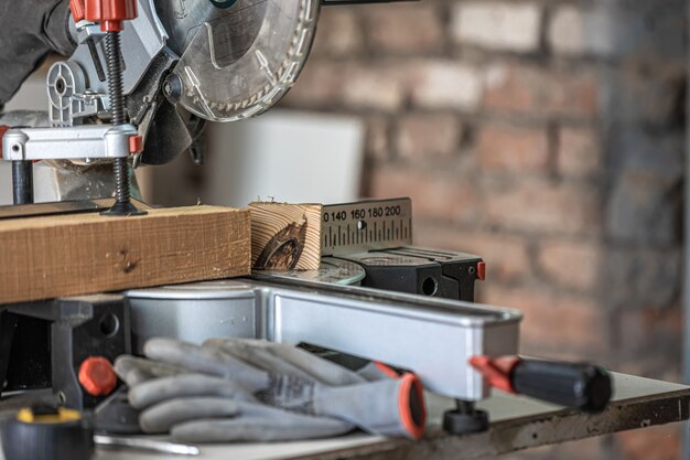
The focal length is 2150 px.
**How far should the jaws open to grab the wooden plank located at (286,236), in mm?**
The wooden plank located at (286,236): about 66 millimetres.

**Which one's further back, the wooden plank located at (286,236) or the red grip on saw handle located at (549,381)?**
The more distant is the wooden plank.

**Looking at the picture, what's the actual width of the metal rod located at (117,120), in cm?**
Close to 1.2 centimetres.

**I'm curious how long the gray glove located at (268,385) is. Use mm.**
Around 254 millimetres long.

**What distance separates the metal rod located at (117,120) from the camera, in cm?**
Somewhere near 196.3 centimetres.

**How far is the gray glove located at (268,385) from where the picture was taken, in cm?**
178.0 centimetres.

